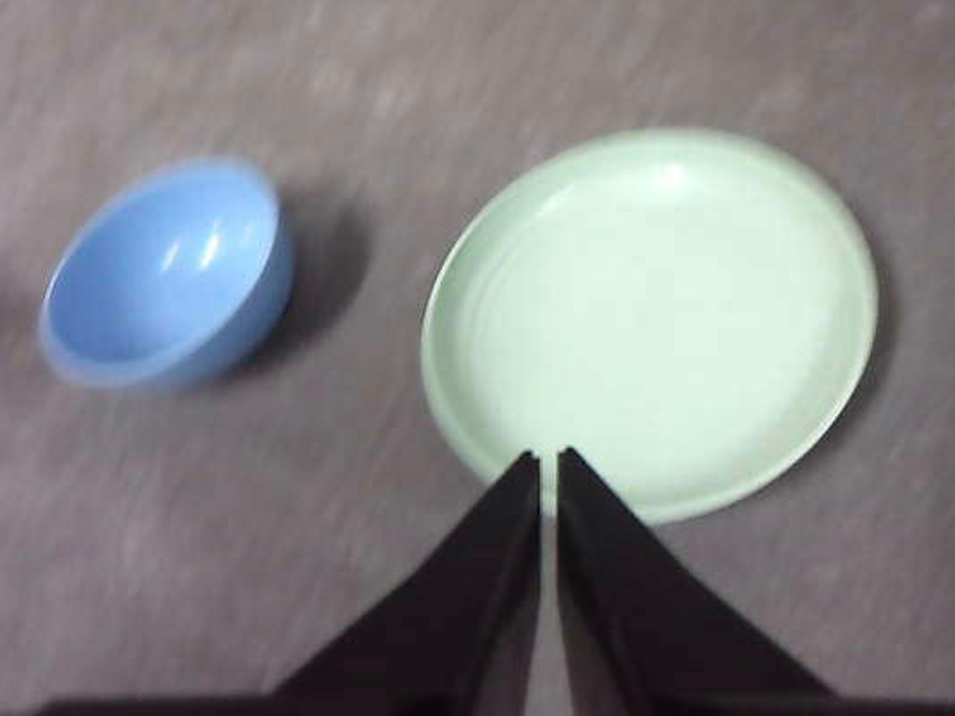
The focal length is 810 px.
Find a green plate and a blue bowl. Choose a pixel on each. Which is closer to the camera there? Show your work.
Green plate: at (657, 312), depth ≈ 38.0 cm
Blue bowl: at (168, 274), depth ≈ 47.5 cm
Compare the depths: 38.0 < 47.5
Answer: green plate
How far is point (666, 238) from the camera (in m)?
0.401
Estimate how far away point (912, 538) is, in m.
0.301
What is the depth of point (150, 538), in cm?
39.6
